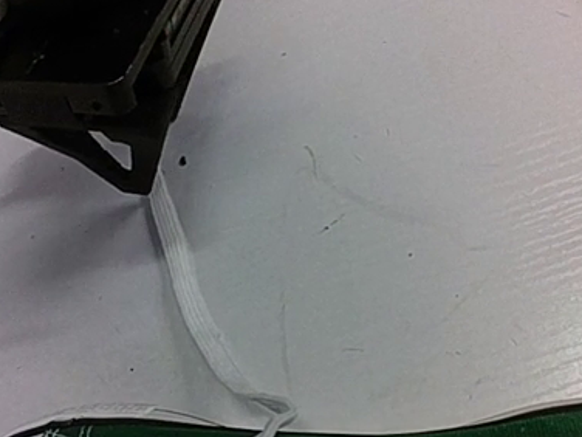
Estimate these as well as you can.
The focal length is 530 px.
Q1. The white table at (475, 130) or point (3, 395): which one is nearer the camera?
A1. white table at (475, 130)

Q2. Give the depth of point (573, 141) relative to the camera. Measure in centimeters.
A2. 17.1

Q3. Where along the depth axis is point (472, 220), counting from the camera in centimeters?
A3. 17.5

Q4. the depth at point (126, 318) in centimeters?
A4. 21.8

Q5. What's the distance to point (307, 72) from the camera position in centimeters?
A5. 23.4

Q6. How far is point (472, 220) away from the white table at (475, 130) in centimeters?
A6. 3.7

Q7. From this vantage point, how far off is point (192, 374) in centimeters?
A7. 19.4

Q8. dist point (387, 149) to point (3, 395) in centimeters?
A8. 22.0

